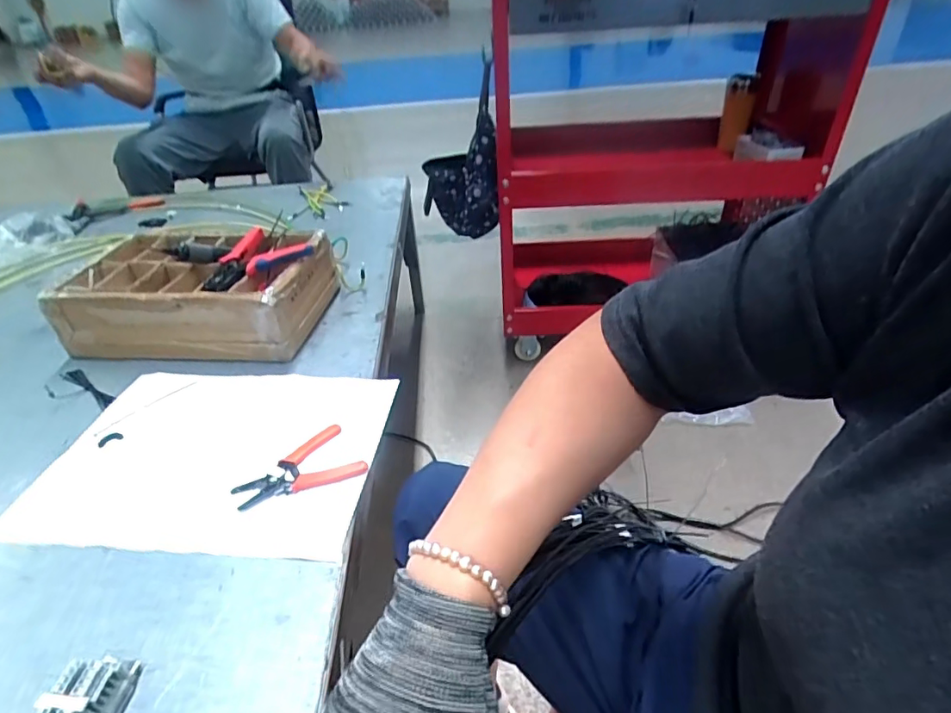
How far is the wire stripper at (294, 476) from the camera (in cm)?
64.3
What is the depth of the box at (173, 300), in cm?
91.7
